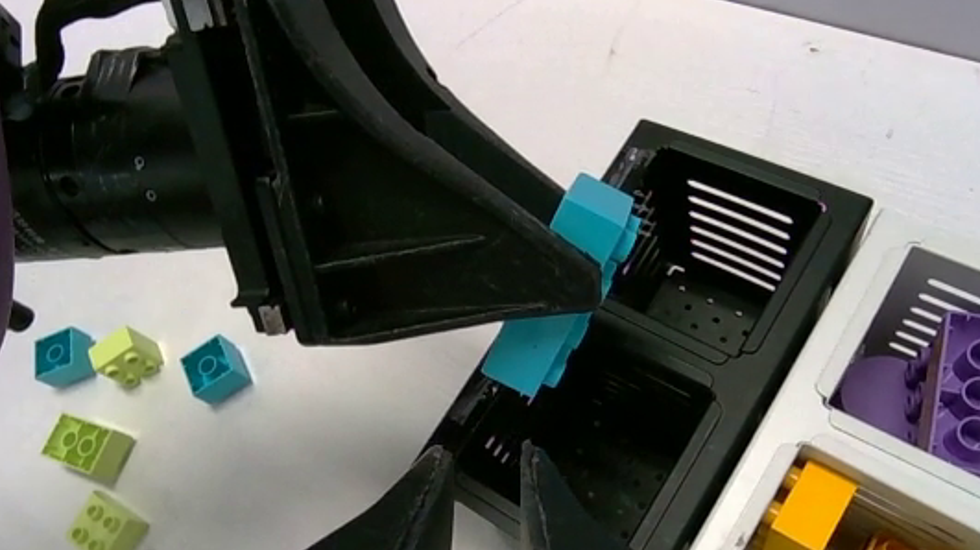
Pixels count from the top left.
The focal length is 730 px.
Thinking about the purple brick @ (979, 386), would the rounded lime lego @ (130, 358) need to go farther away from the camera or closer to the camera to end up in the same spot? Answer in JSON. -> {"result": "closer"}
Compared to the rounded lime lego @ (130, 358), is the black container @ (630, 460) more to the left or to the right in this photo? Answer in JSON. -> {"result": "right"}
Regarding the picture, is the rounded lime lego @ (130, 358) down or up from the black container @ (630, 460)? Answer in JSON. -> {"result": "up"}
